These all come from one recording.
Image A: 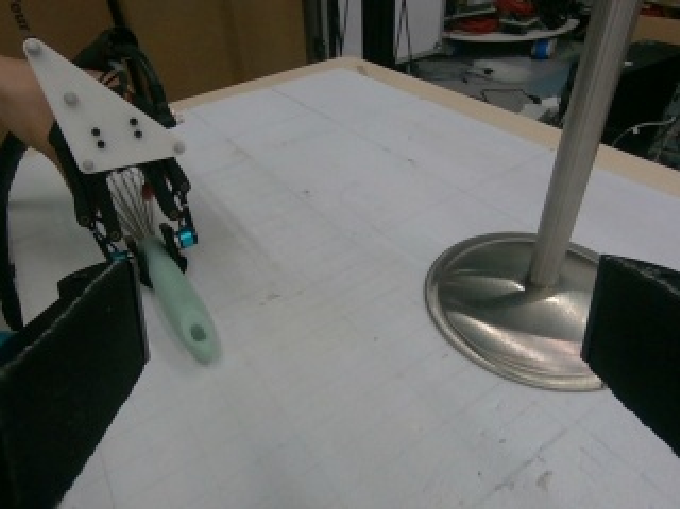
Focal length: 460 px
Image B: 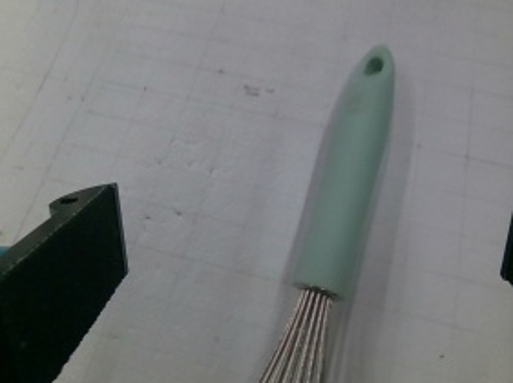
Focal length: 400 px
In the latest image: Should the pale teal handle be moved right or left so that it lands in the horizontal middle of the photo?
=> left
